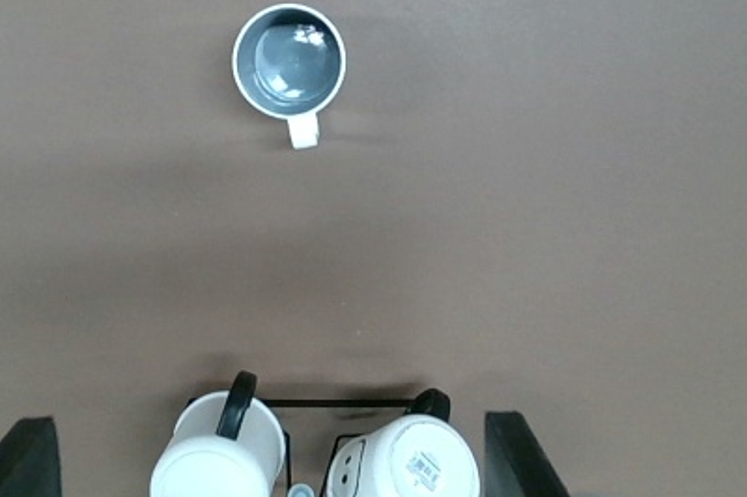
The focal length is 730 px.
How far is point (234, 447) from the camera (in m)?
0.517
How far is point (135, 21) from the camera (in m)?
0.617
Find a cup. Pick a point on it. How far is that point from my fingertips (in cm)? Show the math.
Where the fingertips would meet: at (272, 426), depth ≈ 16.4 cm
Cup: at (217, 469), depth ≈ 51.1 cm
Ahead = object depth - fingertip depth = 51.1 - 16.4 = 34.7 cm
Right of the fingertips ≈ -6.2 cm
Down from the fingertips ≈ 15.8 cm
Straight-line distance = √(ahead² + right² + down²) = √(34.7² + (-6.2)² + 15.8²) = 38.6 cm
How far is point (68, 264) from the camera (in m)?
0.652
